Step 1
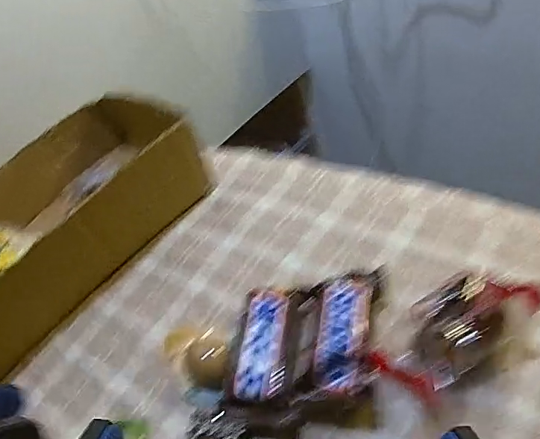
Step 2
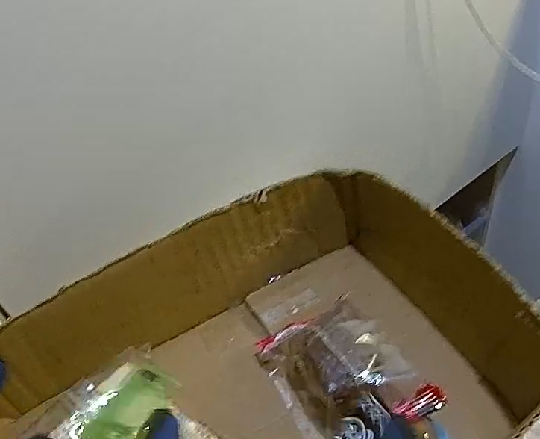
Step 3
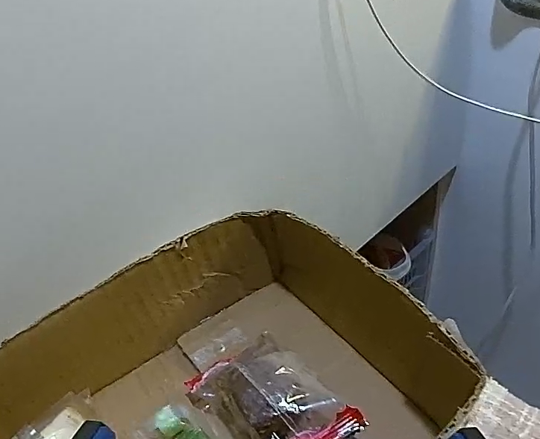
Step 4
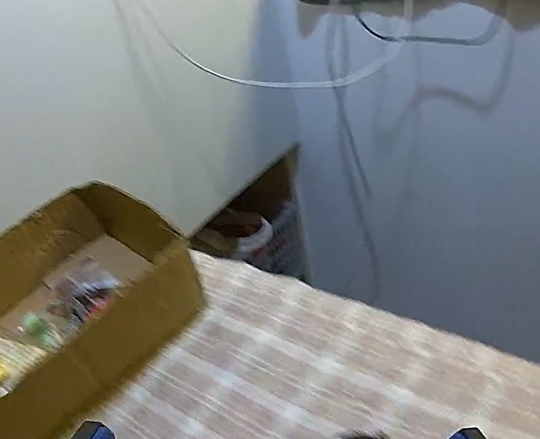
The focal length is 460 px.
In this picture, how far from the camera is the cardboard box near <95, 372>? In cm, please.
Looks like 26 cm.
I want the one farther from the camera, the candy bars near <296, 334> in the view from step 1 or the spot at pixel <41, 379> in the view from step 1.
The more distant is the spot at pixel <41, 379> in the view from step 1.
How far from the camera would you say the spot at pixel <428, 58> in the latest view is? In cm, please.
It's about 57 cm away.
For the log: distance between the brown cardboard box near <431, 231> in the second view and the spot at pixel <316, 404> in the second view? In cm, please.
My estimate is 10 cm.
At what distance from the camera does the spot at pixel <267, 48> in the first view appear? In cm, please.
The spot at pixel <267, 48> in the first view sits about 70 cm away.
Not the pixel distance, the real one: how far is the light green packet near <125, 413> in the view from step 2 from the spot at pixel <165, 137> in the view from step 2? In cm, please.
They're about 15 cm apart.
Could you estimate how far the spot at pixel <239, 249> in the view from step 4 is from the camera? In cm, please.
Its depth is about 77 cm.
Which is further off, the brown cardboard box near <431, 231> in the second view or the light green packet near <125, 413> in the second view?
the brown cardboard box
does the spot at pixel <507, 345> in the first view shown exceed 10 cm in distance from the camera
yes
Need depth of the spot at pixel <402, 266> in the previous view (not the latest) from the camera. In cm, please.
Somewhere near 64 cm.
